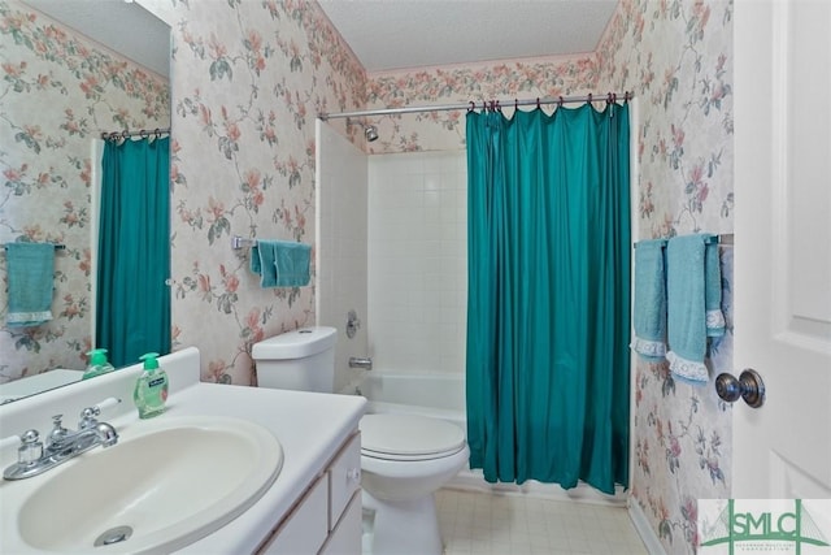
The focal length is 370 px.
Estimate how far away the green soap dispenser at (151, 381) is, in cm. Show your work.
Endpoints: (153, 352), (149, 418)
Physical span: about 15.4 cm
Span in the image = sqrt((153 - 149)^2 + (418 - 352)^2) = 66 px
Depth = focal length * physical span / span in the image = 370 * 15.4 / 66 = 86.3 cm
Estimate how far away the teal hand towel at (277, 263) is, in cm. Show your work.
Endpoints: (250, 263), (311, 263)
Physical span: about 23.7 cm
Span in the image = 311 - 250 = 61 px
Depth = focal length * physical span / span in the image = 370 * 23.7 / 61 = 143.8 cm
